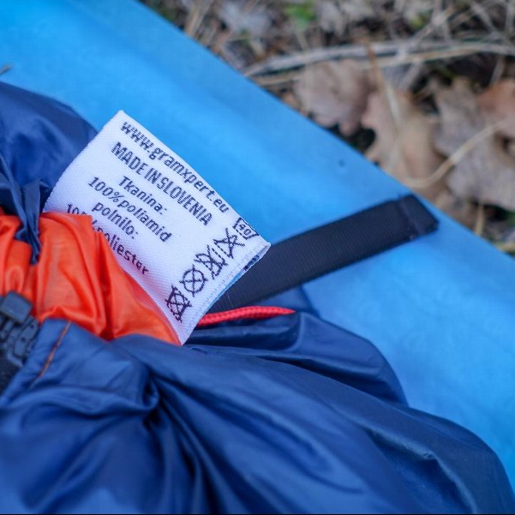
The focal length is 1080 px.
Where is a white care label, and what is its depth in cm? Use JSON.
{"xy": [158, 220], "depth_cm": 21.7}
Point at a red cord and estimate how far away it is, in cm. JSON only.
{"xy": [243, 314], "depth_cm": 23.7}
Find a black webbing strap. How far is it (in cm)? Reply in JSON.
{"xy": [328, 250], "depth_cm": 26.5}
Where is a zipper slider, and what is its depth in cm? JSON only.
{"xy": [4, 323], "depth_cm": 19.8}
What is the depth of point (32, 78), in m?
0.281
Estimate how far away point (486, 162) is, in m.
0.317
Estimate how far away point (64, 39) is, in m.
0.286
